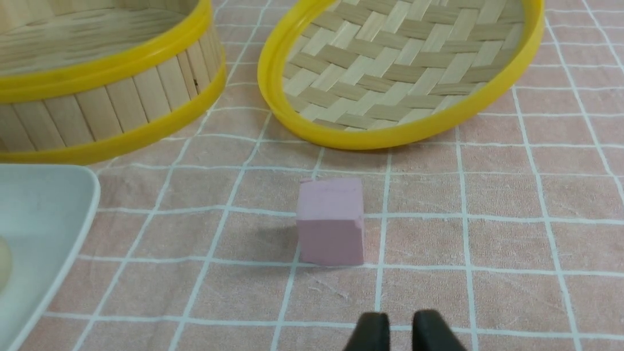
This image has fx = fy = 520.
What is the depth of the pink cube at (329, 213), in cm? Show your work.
Physical size ≈ 4.8 cm
Opposite edges: (328, 179), (331, 265)
Size in the image = sqrt((331 - 328)^2 + (265 - 179)^2) = 86 px
Depth = focal length * physical size / size in the image = 520 * 4.8 / 86 = 29.0 cm
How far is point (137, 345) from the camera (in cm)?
25.5
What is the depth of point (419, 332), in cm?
10.2
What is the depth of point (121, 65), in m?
0.342
